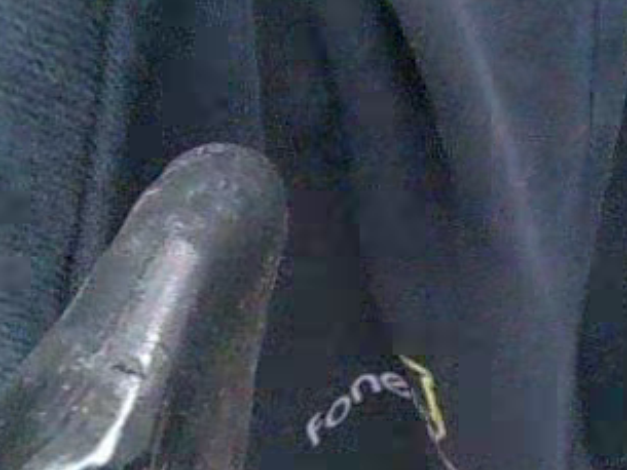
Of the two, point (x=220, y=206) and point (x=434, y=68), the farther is point (x=434, y=68).
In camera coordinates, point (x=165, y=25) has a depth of 11.1cm.
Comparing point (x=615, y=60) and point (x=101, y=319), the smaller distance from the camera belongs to point (x=101, y=319).
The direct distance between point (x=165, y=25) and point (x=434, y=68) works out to 4.7cm.
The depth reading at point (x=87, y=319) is 6.6cm.
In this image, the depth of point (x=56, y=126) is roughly 10.2cm.
